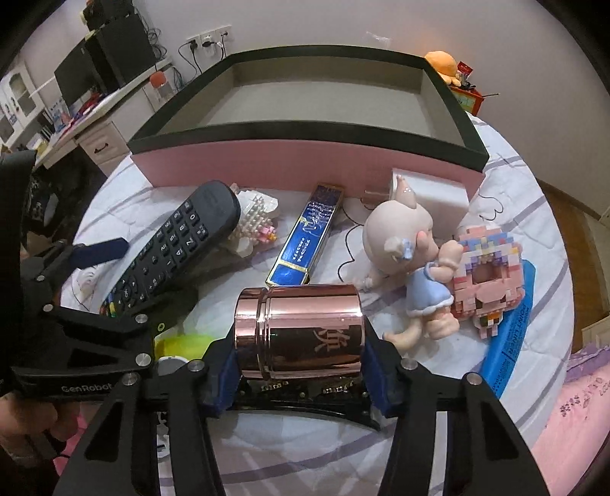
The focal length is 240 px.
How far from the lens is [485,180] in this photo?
0.516ft

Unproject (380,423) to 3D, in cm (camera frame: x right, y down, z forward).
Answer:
(4.2, 8.4, 9.6)

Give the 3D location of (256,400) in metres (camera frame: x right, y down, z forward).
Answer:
(-0.022, 0.070, 0.103)

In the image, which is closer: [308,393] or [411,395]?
[411,395]

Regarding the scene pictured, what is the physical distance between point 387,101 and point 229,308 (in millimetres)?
277

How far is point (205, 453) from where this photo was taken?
41mm

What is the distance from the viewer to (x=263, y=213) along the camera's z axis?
0.14 m

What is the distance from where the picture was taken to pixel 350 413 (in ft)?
0.32

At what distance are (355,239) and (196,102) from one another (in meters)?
0.25

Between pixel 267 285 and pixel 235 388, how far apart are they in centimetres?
6.2

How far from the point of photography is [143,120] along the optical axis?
2.404ft

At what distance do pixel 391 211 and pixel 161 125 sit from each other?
232 mm

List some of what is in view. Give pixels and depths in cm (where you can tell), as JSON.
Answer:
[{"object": "small white box", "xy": [431, 206], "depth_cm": 11.8}, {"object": "pink brick-built ring", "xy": [488, 275]}, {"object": "slim blue-and-gold carton", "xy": [305, 237], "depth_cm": 13.8}, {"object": "blue pack", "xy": [511, 343]}, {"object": "pig figurine", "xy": [404, 248], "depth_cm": 8.3}, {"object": "rose-gold metal tin", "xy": [309, 332], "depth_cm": 8.8}]

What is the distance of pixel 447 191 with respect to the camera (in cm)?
11.3

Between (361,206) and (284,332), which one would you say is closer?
(284,332)

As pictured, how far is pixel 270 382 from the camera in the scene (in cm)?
10.5

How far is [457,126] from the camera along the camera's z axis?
5.26 inches

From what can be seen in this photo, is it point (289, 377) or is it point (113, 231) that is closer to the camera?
point (289, 377)
